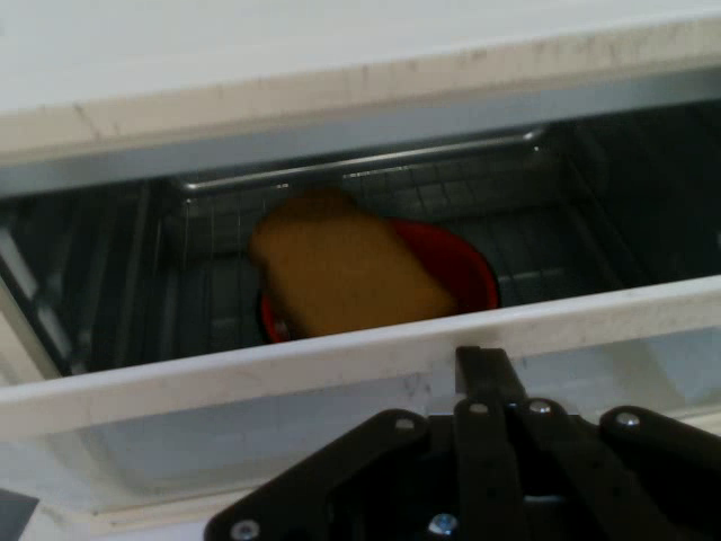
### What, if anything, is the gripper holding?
The gripper does not appear to be holding anything.

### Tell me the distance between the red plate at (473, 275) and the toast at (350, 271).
About 8.2 centimeters.

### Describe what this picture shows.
A black gripper is in front of a partly open white drawer or oven-like compartment, with a brown, bread-shaped item on a red dish over a wire rack inside.

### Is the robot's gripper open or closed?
The gripper appears to be closed.

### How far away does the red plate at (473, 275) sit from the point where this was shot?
Roughly 44.9 centimeters.

